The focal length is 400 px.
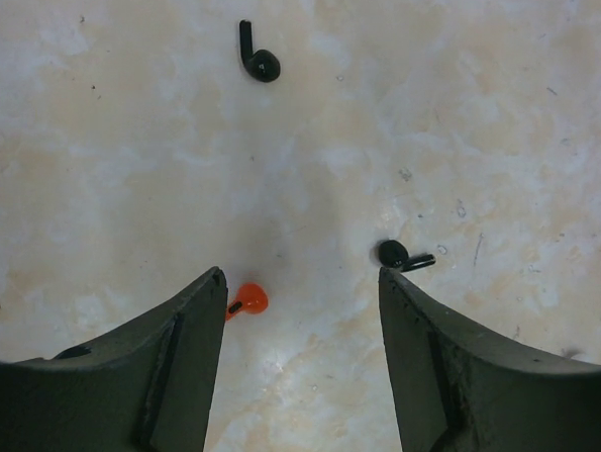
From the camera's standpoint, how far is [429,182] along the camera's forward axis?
0.217 m

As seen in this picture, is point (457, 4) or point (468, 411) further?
point (457, 4)

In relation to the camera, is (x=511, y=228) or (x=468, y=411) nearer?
(x=468, y=411)

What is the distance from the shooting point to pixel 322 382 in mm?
208

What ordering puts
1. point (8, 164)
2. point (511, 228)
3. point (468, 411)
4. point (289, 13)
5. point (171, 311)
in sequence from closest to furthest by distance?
1. point (468, 411)
2. point (171, 311)
3. point (8, 164)
4. point (289, 13)
5. point (511, 228)

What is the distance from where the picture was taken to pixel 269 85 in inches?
7.96

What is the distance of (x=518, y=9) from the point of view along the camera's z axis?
0.225 m

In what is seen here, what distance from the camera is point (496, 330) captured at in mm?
225

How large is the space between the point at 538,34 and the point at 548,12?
0.015 metres

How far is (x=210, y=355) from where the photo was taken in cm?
12.4

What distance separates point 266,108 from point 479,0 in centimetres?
13.8

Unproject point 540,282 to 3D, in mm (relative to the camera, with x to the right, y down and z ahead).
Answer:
(141, 33, 229)

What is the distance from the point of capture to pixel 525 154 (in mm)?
227

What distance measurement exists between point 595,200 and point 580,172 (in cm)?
2.0

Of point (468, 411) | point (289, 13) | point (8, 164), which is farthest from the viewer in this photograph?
point (289, 13)

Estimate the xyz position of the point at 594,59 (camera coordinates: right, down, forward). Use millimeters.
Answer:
(176, -100, 234)

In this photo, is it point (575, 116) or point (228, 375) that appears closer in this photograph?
point (228, 375)

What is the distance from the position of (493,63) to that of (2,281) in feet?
0.915

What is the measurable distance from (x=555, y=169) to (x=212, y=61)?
7.99 inches

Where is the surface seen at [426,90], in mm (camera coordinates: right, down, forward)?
(70, -74, 216)

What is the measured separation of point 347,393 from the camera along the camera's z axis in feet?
0.691

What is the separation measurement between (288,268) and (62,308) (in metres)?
0.111

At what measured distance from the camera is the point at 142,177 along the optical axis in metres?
0.192
